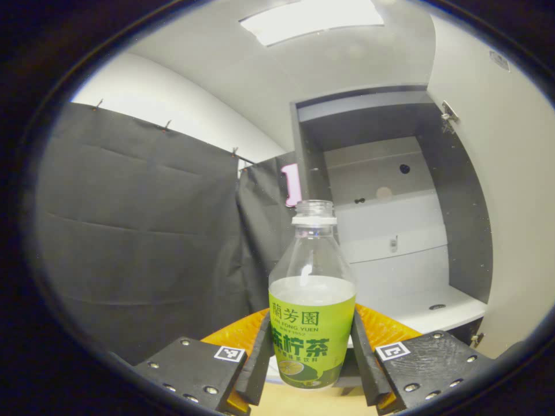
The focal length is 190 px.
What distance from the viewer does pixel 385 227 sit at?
1.739ft

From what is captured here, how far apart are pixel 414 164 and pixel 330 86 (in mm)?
1840

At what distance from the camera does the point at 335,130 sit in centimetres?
49.3

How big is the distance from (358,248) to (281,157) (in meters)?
0.961

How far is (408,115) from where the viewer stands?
0.365 meters

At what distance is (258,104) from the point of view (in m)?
2.084

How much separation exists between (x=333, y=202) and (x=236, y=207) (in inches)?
31.03

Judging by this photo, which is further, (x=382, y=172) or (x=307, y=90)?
(x=307, y=90)

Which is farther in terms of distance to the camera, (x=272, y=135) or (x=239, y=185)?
(x=272, y=135)

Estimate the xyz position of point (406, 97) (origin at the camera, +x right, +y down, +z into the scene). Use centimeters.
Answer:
(32.1, -33.5, 31.0)

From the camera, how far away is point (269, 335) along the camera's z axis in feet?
0.321

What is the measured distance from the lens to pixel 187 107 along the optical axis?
1520 millimetres

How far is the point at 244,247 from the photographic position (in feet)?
3.696

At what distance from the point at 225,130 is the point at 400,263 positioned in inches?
83.17

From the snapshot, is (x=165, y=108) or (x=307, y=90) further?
(x=307, y=90)

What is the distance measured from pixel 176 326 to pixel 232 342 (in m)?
0.937

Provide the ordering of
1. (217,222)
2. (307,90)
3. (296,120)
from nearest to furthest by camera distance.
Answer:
(296,120), (217,222), (307,90)

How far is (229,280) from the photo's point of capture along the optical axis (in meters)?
0.978

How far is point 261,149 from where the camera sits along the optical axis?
2.400 m

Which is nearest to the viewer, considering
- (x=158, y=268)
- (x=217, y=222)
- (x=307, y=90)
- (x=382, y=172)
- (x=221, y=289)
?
(x=382, y=172)

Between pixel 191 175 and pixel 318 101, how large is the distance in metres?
0.887

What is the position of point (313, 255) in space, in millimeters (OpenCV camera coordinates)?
(21, 33, 107)

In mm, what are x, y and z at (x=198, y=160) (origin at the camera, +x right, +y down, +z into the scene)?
(-529, -352, 1107)
